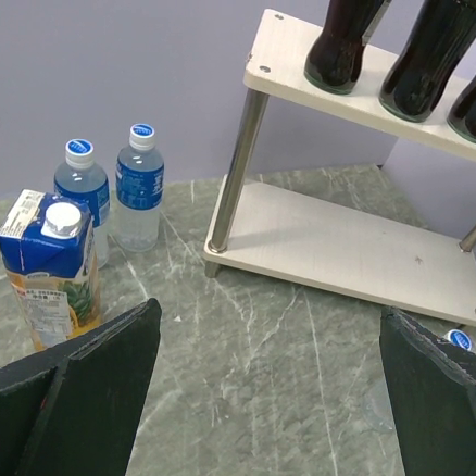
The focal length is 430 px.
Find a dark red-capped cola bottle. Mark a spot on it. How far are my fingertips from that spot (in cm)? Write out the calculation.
Where the fingertips would meet: at (269, 314), depth ≈ 14.9 cm
Dark red-capped cola bottle: at (448, 24), depth ≈ 39.3 cm
Forward = object depth − fingertip depth = 39.3 − 14.9 = 24.4 cm
Right of the fingertips ≈ 15.7 cm
Down from the fingertips ≈ -24.1 cm
Straight-line distance = √(forward² + right² + down²) = √(24.4² + 15.7² + (-24.1)²) = 37.7 cm
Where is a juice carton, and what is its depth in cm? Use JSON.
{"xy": [45, 239], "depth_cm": 37.5}
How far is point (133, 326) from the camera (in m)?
0.124
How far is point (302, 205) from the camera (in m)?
0.768
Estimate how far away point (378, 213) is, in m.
0.932
